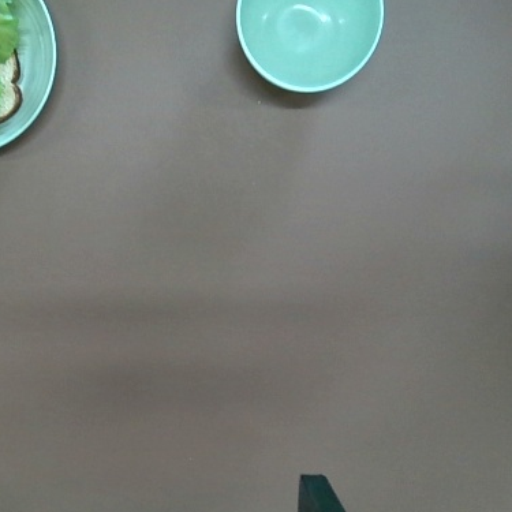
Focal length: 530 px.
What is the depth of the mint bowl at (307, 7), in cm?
49.4
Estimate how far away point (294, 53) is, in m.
0.52
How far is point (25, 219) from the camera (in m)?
0.56
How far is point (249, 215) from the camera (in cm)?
56.2
